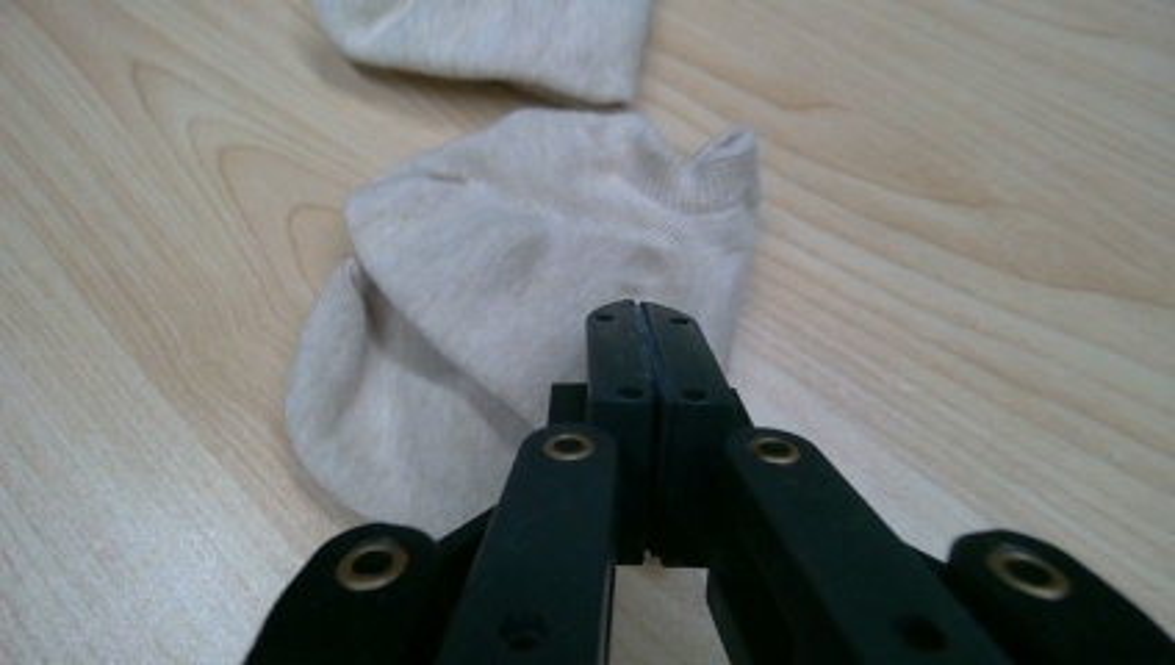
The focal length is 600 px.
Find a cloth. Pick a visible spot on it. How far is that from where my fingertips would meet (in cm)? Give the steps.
Where the fingertips would meet: at (634, 367), depth ≈ 11.2 cm
Cloth: at (555, 48), depth ≈ 15.1 cm
Ahead = object depth − fingertip depth = 15.1 − 11.2 = 3.9 cm
Right of the fingertips ≈ -1.7 cm
Down from the fingertips ≈ -7.8 cm
Distance = √(ahead² + right² + down²) = √(3.9² + (-1.7)² + (-7.8)²) = 8.9 cm
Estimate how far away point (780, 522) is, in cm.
6.1
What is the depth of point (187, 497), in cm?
11.1
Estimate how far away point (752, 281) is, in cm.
13.6
